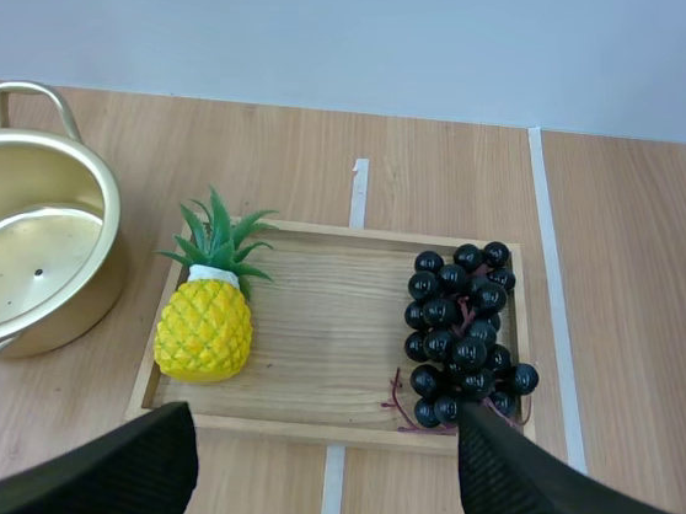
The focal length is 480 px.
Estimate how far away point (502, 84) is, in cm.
41.8
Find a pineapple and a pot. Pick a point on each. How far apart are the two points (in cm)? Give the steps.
Pineapple: pixel (203, 331), depth ~ 28.0 cm
Pot: pixel (53, 246), depth ~ 34.9 cm
Offset in the image plane ~ 15.0 cm
Depth offset = 34.9 - 28.0 = 6.9 cm
Total distance = sqrt(offset in the image plane**2 + depth offset**2) = sqrt(15.0**2 + 6.9**2) = 16.5 cm
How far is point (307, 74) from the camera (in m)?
0.422
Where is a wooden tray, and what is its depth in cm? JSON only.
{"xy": [332, 331], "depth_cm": 34.6}
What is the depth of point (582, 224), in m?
0.412
